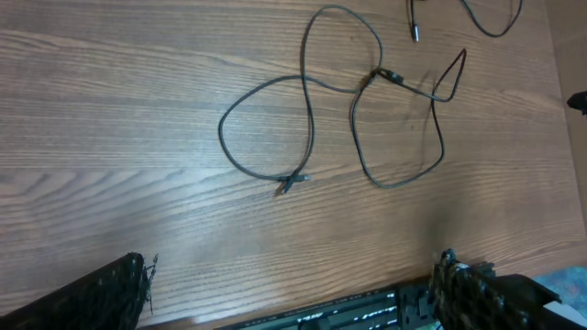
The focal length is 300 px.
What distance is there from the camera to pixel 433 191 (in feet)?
1.838

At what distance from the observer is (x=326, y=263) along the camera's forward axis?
1.480ft

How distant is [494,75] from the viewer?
685 millimetres

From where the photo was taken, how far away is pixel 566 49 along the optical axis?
31.12 inches

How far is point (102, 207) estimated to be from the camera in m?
0.343

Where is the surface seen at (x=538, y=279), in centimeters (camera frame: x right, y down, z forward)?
(60.2, 28.0, 72.7)

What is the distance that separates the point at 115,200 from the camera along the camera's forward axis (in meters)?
0.349

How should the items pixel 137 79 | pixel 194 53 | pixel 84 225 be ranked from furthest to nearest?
pixel 194 53
pixel 137 79
pixel 84 225

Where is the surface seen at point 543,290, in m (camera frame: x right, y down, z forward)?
(0.324, 0.162, 0.384)

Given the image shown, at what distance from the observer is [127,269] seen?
0.086 meters

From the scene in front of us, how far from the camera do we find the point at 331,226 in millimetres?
463

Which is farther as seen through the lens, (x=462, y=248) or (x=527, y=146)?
(x=527, y=146)

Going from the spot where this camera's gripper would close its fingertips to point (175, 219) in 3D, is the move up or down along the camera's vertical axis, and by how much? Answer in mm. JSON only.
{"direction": "down", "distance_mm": 34}

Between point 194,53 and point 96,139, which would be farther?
point 194,53

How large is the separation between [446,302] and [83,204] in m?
0.377

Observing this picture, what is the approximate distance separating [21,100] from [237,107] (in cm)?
24.1

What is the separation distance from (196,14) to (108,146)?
0.218m

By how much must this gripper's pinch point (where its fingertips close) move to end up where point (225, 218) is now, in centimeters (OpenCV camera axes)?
(-9.2, 3.7, 30.3)

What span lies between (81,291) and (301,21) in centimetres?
49.9

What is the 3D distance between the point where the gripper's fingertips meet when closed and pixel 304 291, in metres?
0.368

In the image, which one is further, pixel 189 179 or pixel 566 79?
pixel 566 79

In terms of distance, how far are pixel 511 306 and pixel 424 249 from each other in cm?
51.8

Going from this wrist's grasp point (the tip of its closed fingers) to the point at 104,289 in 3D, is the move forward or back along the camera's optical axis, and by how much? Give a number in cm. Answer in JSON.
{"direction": "back", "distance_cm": 2.0}

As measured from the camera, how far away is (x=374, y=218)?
1.633ft

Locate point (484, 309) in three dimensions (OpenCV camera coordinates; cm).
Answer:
(4.7, 3.6, 7.3)

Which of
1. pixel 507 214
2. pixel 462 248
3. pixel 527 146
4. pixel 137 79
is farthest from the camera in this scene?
pixel 527 146

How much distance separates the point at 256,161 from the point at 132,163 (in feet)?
0.515
